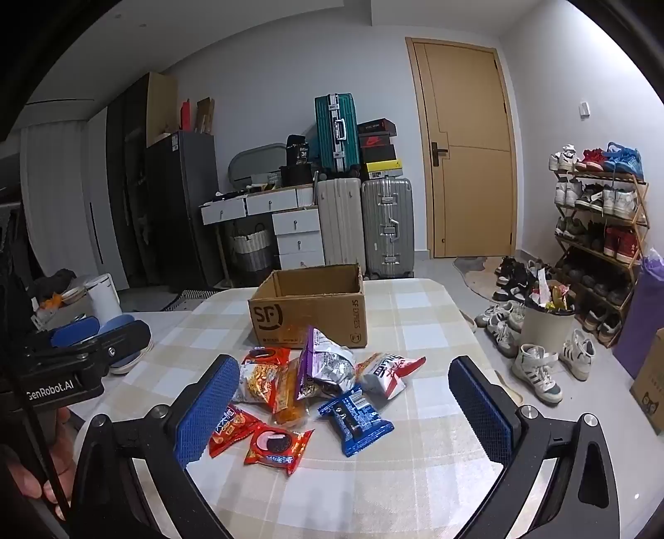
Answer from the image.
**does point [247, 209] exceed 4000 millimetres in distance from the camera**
no

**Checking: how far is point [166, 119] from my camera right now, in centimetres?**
179.2 centimetres, roughly.

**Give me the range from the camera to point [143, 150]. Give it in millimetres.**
Approximately 1715 millimetres.

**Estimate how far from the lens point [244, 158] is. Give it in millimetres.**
Roughly 2075 millimetres from the viewpoint.

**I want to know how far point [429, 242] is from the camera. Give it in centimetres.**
That's 239.5 centimetres.

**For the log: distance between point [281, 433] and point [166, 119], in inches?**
Straight line: 122.3 inches.

